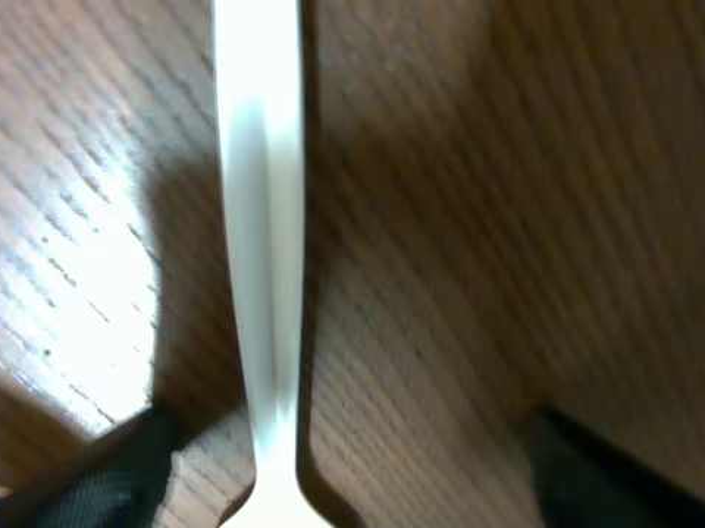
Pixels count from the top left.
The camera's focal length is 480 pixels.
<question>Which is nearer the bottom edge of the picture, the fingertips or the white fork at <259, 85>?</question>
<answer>the fingertips</answer>
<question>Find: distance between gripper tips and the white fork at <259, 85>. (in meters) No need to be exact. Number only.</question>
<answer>0.07</answer>
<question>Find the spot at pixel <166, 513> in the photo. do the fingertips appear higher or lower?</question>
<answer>higher</answer>
